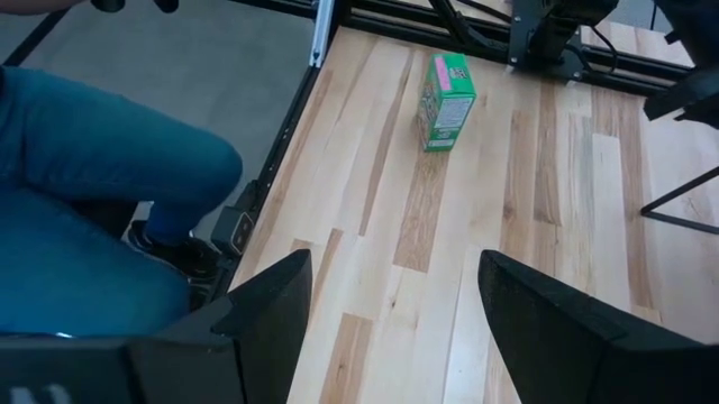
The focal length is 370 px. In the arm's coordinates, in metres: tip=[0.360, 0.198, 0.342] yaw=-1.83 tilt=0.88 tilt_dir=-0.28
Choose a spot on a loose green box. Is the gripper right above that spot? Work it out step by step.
Loose green box: pixel (448, 102)
Going straight down, the gripper lands at: (363, 372)
Gap right in the picture ≈ 0.099 m
Gap up in the picture ≈ 0.295 m
Picture right, in the arm's axes = (cos(yaw), sin(yaw)) = (cos(-1.83), sin(-1.83)) = (-0.256, -0.967)
Picture up, in the arm's axes = (-sin(yaw), cos(yaw)) = (0.967, -0.256)
Move = gap right · picture right + gap up · picture up = 0.099 · (-0.256, -0.967) + 0.295 · (0.967, -0.256) = (0.260, -0.171) m
New position = tip + move = (0.360, 0.198) + (0.260, -0.171) = (0.620, 0.027) m
Distance to move = √(0.260² + (-0.171)²) = 0.311 m
Lined up (within 0.02 m)? 0.311 ≥ 0.02, so no
